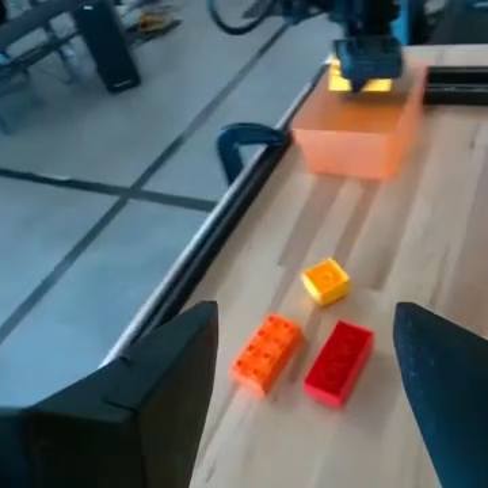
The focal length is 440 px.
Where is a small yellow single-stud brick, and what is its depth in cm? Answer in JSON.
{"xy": [323, 278], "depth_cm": 40.5}
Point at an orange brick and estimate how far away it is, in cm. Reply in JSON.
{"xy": [278, 338], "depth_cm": 36.8}
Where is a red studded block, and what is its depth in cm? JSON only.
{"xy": [335, 370], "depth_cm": 34.1}
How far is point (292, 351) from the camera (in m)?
0.377
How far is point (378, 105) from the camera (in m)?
0.511
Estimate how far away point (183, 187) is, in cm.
218.1
